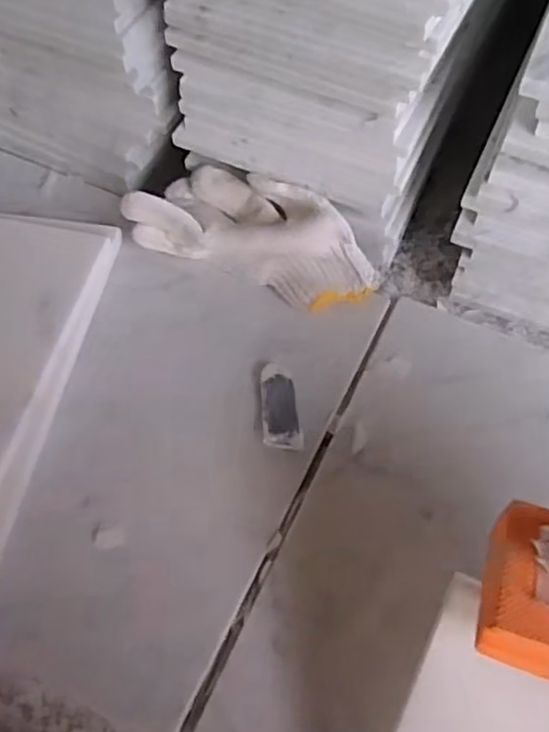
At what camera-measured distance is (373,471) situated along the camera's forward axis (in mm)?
426

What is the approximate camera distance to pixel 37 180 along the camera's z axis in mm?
545

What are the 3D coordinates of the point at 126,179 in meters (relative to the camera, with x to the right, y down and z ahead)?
(-0.113, -0.142, 0.519)

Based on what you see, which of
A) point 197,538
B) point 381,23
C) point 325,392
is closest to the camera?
point 381,23

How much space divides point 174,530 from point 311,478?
86 mm

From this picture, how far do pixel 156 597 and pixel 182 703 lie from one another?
2.16 inches

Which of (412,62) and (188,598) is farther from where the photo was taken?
(188,598)

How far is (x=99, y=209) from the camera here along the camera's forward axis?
1.736 feet

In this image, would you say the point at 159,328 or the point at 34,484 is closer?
the point at 34,484

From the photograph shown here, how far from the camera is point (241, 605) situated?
394 mm

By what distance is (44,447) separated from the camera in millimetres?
430

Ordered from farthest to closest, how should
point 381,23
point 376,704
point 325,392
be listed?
point 325,392 > point 376,704 > point 381,23

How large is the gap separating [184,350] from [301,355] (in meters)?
0.08

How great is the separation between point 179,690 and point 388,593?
12.2 cm

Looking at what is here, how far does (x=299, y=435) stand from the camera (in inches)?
17.19

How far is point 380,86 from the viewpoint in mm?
363

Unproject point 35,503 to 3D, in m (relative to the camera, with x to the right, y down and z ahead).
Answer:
(-0.141, 0.081, 0.418)

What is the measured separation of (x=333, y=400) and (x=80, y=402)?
0.16m

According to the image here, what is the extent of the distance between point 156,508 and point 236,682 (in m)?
0.11

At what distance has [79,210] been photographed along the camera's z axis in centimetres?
52.6

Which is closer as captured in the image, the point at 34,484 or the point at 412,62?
the point at 412,62

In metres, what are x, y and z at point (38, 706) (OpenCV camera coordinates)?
(-0.125, 0.180, 0.383)

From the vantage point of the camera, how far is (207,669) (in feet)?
1.25
